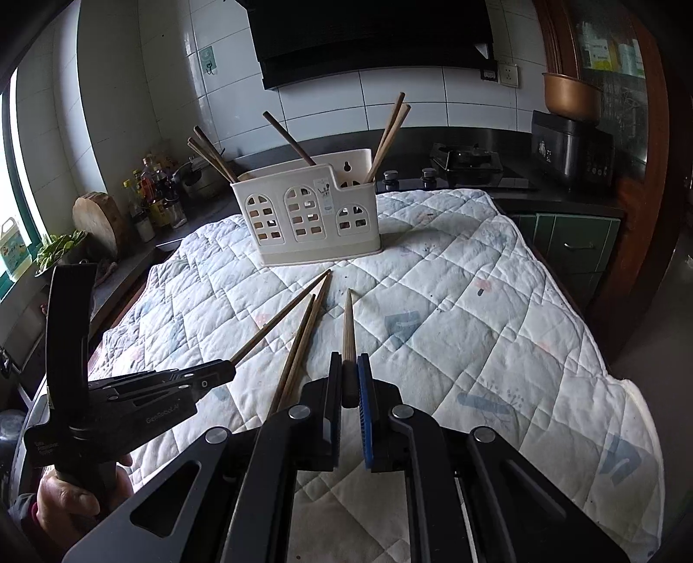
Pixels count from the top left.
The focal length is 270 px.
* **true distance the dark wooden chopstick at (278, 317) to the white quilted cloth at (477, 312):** 22.5 centimeters
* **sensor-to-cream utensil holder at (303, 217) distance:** 34.2 centimeters
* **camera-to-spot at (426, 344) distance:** 24.6 centimeters
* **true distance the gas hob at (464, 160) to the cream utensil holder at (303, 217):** 62.6 centimeters
